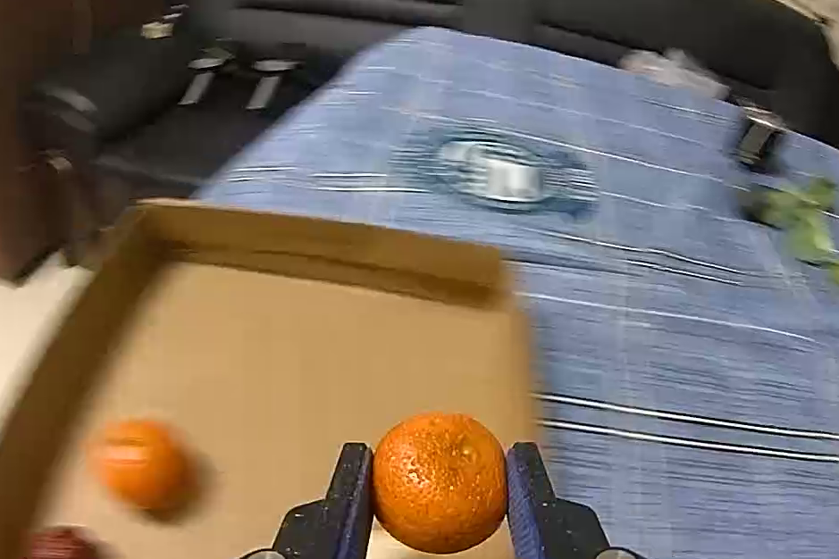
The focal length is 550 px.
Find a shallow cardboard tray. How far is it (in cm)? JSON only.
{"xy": [276, 340], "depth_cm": 25.9}
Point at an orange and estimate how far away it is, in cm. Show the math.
Pixel: (440, 481)
Opposite edges: (439, 413), (439, 553)
Size in pixels = 553 - 413 = 140 px
Actual size ≈ 3.0 cm
Depth = focal length × actual size / size in pixels = 550 × 3.0 / 140 = 11.8 cm
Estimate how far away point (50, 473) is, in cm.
18.5
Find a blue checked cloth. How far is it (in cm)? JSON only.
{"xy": [748, 425], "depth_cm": 26.9}
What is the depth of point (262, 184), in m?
0.355
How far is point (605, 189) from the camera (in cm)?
42.1
